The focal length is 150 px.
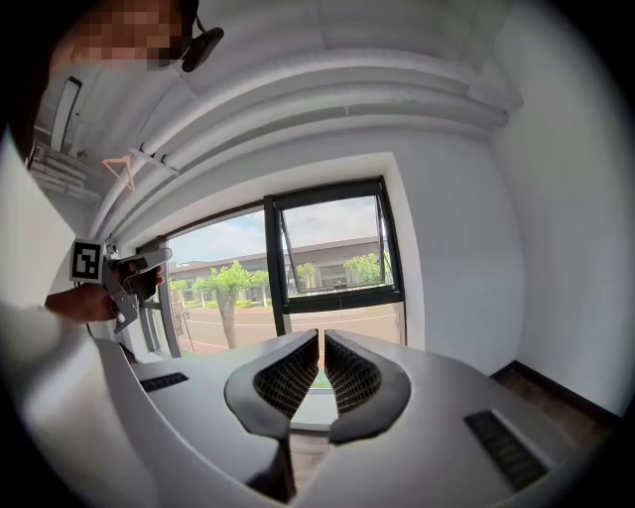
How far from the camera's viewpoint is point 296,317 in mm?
1124

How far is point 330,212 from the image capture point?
1.15m

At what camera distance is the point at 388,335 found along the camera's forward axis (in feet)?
3.42

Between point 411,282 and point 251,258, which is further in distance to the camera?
point 251,258

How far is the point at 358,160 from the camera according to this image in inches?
31.80

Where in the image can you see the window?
[333,252]

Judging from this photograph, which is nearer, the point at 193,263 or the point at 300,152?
the point at 300,152

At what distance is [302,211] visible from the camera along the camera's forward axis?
46.17 inches

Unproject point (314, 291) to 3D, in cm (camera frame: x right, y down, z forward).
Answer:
(-6.2, 26.4, 114.8)

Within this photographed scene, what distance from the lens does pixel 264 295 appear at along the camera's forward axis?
1.16m

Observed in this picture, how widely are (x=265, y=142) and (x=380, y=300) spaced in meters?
1.33

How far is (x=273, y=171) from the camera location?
83.5cm

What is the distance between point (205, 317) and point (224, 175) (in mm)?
1360

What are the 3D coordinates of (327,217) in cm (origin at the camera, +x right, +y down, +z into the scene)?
(4.7, -31.2, 115.1)

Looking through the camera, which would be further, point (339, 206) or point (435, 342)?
point (339, 206)

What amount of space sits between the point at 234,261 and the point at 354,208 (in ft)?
3.67

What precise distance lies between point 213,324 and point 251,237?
0.98 meters

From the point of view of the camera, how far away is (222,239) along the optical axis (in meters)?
1.25
